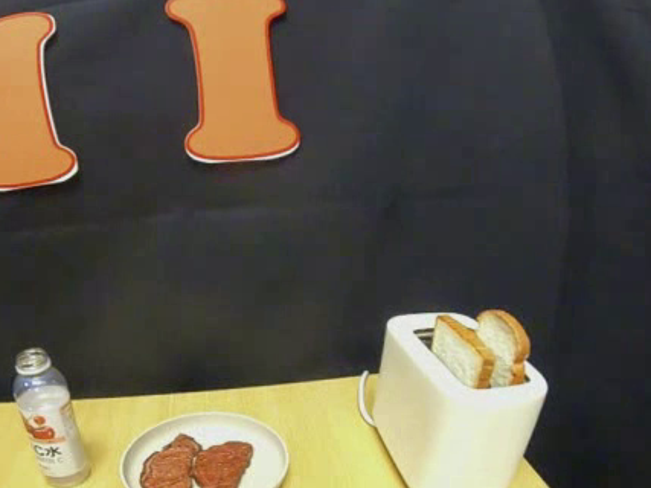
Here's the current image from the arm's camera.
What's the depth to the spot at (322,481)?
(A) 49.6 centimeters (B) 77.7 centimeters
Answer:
A
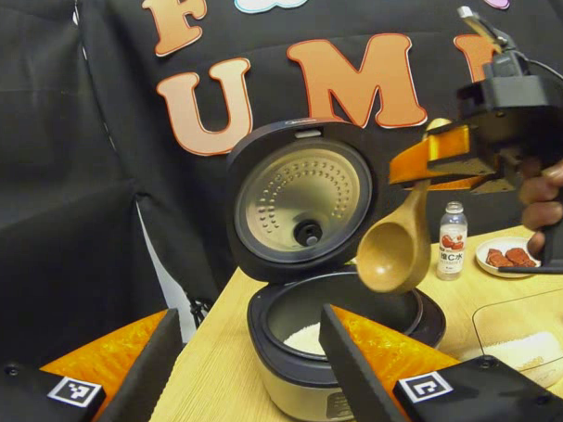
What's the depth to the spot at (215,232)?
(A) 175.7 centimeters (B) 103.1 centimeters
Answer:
B
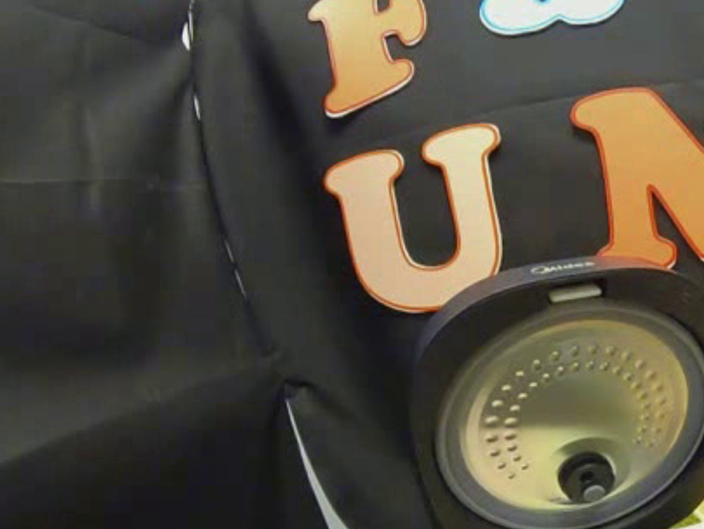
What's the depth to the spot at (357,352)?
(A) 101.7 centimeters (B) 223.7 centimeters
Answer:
A
